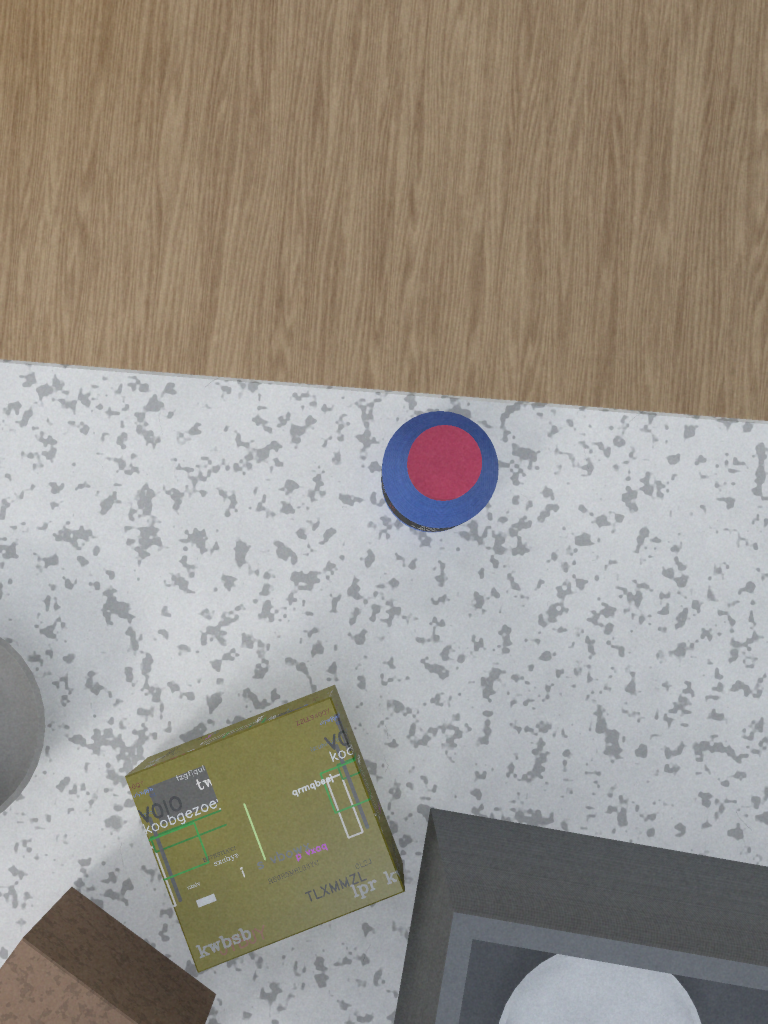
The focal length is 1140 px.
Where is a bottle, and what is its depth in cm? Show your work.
Pixel: (438, 471)
Endpoints: (440, 411), (440, 531)
Span in the image = 531 − 411 = 120 px
True span ≈ 5.2 cm
Depth = focal length × true span ÷ span in the image = 1140 × 5.2 ÷ 120 = 49.4 cm
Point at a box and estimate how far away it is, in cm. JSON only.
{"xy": [266, 828], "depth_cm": 50.9}
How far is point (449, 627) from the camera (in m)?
0.567
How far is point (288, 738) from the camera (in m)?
0.511
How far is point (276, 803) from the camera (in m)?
0.510
